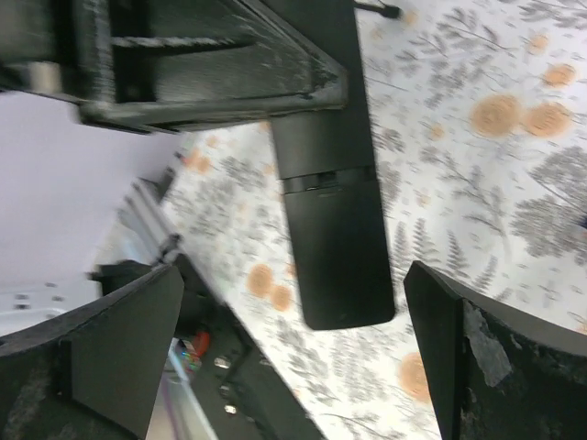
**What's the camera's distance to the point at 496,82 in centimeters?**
35.5

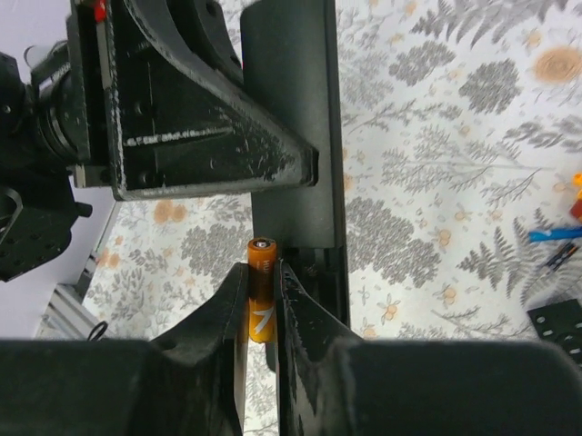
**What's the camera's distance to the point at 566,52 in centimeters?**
41.0

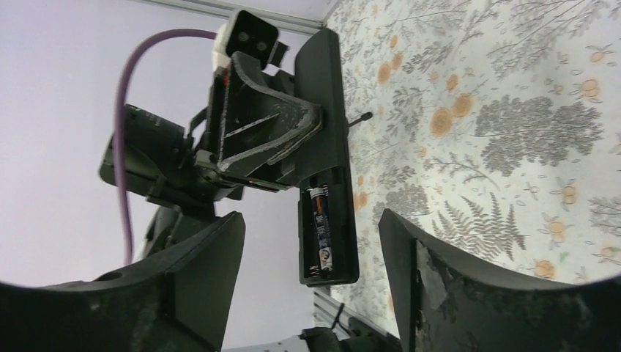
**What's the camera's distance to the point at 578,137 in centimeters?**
28.7

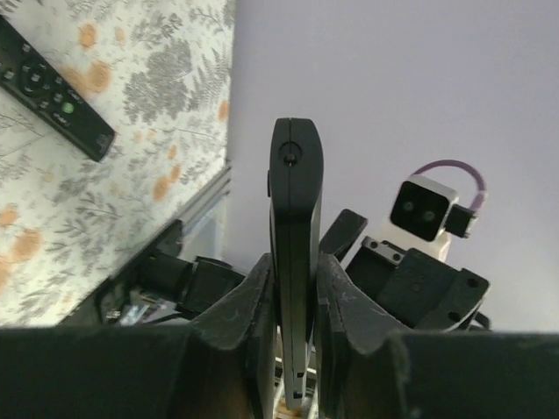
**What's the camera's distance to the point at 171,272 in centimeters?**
54.2

